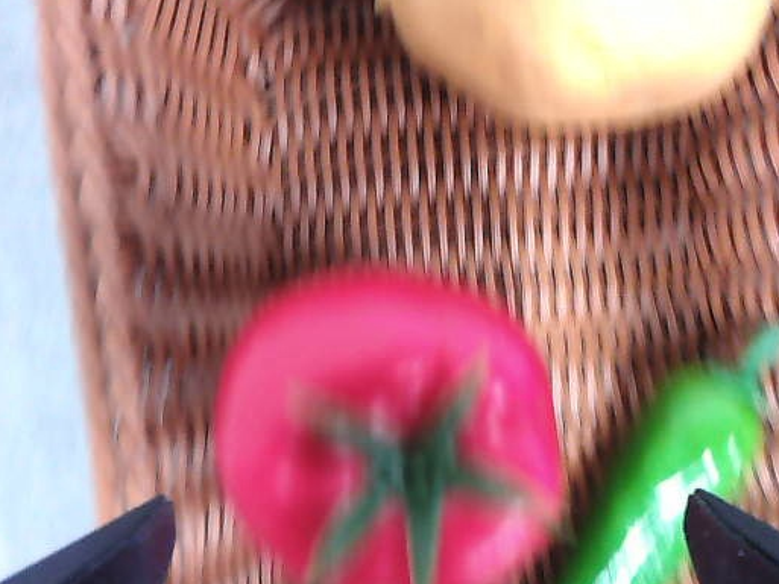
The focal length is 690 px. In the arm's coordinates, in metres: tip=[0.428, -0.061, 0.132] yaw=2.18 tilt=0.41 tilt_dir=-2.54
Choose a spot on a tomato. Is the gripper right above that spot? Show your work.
Tomato: at (392, 445)
Where the gripper would land: (438, 493)
Offset right in the image: about -0.010 m
Offset up in the image: about 0.010 m
Image right, in the arm's axes = (cos(yaw), sin(yaw)) = (cos(2.18), sin(2.18)) = (-0.572, 0.820)
Image up, in the arm's axes = (-sin(yaw), cos(yaw)) = (-0.820, -0.572)
Move = offset right * image right + offset up * image up = -0.010 * (-0.572, 0.820) + 0.010 * (-0.820, -0.572) = (-0.002, -0.014) m
New position = tip + move = (0.428, -0.061) + (-0.002, -0.014) = (0.426, -0.075) m
Distance to move = sqrt((-0.002)^2 + (-0.014)^2) = 0.014 m
Lined up (within 0.02 m)? 0.014 < 0.02, so yes
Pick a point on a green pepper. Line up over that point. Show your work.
Green pepper: at (650, 536)
Where the gripper would land: (438, 493)
Offset right in the image: about 0.057 m
Offset up in the image: about -0.018 m
Image right, in the arm's axes = (cos(yaw), sin(yaw)) = (cos(2.18), sin(2.18)) = (-0.572, 0.820)
Image up, in the arm's axes = (-sin(yaw), cos(yaw)) = (-0.820, -0.572)
Move = offset right * image right + offset up * image up = 0.057 * (-0.572, 0.820) + (-0.018) * (-0.820, -0.572) = (-0.018, 0.057) m
New position = tip + move = (0.428, -0.061) + (-0.018, 0.057) = (0.410, -0.004) m
Distance to move = sqrt((-0.018)^2 + 0.057^2) = 0.060 m
Already lined up (within 0.02 m)? 0.060 >= 0.02, so no
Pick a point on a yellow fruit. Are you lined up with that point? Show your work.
Yellow fruit: at (582, 43)
Where the gripper would land: (438, 493)
Offset right in the image: about 0.033 m
Offset up in the image: about 0.100 m
Image right, in the arm's axes = (cos(yaw), sin(yaw)) = (cos(2.18), sin(2.18)) = (-0.572, 0.820)
Image up, in the arm's axes = (-sin(yaw), cos(yaw)) = (-0.820, -0.572)
Move = offset right * image right + offset up * image up = 0.033 * (-0.572, 0.820) + 0.100 * (-0.820, -0.572) = (-0.101, -0.030) m
New position = tip + move = (0.428, -0.061) + (-0.101, -0.030) = (0.327, -0.091) m
Distance to move = sqrt((-0.101)^2 + (-0.030)^2) = 0.105 m
Lined up (within 0.02 m)? 0.105 >= 0.02, so no
